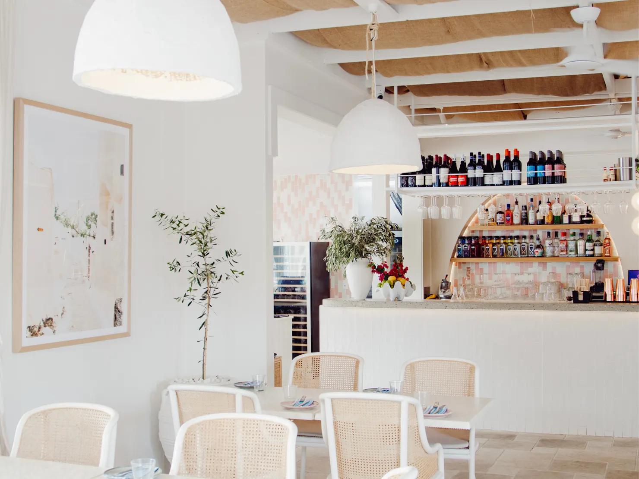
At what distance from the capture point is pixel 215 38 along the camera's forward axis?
167 cm

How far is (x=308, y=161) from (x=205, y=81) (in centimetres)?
717

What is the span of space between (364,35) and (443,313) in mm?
2367

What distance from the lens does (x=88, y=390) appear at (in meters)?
4.11

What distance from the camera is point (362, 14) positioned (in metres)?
4.61

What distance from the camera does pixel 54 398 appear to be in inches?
152

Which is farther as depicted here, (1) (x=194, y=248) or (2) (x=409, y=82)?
(2) (x=409, y=82)

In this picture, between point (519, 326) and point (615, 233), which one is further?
point (615, 233)

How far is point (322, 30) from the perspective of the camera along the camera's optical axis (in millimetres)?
5102

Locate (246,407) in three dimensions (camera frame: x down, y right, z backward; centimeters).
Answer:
(75, -32, -320)

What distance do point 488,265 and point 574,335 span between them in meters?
2.95

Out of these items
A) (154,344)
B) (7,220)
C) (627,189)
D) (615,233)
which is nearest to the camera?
(7,220)

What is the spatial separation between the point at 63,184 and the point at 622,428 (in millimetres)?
4476

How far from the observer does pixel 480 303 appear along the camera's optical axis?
5891 mm

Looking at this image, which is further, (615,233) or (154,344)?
(615,233)

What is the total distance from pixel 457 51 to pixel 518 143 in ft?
10.2

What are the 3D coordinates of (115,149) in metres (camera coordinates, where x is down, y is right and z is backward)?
(-0.55, -1.24, -4.38)

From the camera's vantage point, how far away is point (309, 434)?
4.01 m

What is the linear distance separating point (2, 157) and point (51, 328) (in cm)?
97

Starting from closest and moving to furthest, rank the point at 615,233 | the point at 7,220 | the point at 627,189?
the point at 7,220
the point at 627,189
the point at 615,233

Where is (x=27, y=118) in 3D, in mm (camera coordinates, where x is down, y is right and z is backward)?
(-625, -1505, -3717)

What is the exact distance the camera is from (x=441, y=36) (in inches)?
201

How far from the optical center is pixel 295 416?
3.48 meters
